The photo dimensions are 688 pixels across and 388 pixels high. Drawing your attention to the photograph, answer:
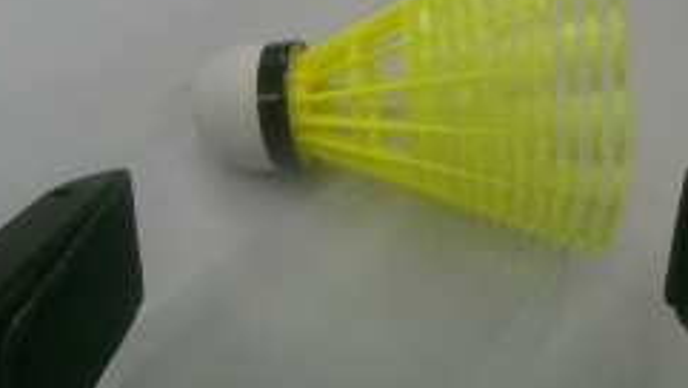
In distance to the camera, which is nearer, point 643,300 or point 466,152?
point 466,152

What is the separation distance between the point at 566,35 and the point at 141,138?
91 millimetres

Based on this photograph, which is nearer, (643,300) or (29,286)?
(29,286)

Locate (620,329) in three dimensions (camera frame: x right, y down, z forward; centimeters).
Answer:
(5.6, 2.7, 12.7)

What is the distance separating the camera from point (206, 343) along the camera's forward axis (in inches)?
4.58

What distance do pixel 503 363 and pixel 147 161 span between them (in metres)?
0.085

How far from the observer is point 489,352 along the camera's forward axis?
12.2 centimetres

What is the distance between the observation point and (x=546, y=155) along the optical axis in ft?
0.341

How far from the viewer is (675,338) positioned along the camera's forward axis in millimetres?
127

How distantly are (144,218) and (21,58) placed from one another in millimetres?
54

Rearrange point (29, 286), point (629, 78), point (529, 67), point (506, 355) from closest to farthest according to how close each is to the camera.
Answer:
point (29, 286), point (529, 67), point (506, 355), point (629, 78)

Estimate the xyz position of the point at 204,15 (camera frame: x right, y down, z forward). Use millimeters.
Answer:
(-36, -46, 157)

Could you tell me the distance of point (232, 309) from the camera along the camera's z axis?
12.0 cm

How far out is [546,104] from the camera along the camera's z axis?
10.1cm

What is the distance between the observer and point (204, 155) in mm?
136

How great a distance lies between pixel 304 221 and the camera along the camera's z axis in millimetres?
131

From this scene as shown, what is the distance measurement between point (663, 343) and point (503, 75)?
0.221 feet

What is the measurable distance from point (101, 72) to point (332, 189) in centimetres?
6.2

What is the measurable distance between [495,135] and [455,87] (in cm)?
1.1

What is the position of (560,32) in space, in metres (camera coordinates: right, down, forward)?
(0.035, -0.026, 0.099)

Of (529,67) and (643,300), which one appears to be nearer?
(529,67)

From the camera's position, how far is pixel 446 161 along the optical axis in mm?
112

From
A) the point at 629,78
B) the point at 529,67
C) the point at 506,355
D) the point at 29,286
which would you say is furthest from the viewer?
the point at 629,78
